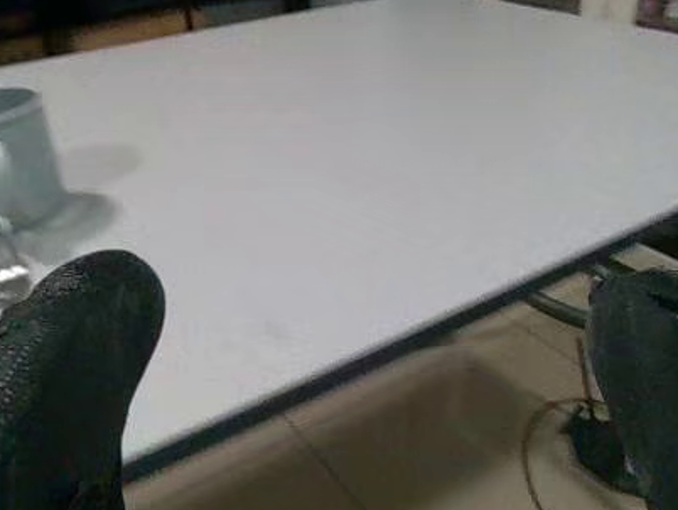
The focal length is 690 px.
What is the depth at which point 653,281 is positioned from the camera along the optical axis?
0.293ft

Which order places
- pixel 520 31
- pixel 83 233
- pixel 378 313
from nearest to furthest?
pixel 378 313 < pixel 83 233 < pixel 520 31

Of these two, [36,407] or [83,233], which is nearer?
[36,407]

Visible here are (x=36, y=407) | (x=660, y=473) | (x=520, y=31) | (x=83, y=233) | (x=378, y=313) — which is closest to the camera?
(x=36, y=407)

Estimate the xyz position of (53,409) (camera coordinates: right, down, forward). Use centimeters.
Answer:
(-2.8, 1.5, 6.7)

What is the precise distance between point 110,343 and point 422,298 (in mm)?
290

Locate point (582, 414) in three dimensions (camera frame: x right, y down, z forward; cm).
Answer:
(42.7, 28.0, 123.4)

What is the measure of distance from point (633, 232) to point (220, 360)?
0.852 ft

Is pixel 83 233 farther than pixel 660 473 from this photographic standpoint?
Yes

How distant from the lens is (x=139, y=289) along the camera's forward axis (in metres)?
0.093

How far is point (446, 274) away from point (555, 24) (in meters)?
0.629

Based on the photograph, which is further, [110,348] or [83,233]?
[83,233]

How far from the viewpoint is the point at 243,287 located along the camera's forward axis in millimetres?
378

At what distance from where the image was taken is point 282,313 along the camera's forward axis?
356 mm

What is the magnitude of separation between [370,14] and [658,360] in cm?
95.0

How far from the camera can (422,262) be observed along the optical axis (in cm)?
39.3

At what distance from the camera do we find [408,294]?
36.7 centimetres

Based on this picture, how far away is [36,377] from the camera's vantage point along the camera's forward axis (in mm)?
66

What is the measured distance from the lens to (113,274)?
0.089m

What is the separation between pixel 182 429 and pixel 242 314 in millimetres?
82

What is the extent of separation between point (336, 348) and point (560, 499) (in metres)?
0.893

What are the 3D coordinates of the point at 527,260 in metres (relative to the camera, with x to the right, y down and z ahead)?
(0.105, 0.003, 0.391)

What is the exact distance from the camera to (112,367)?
0.083 m
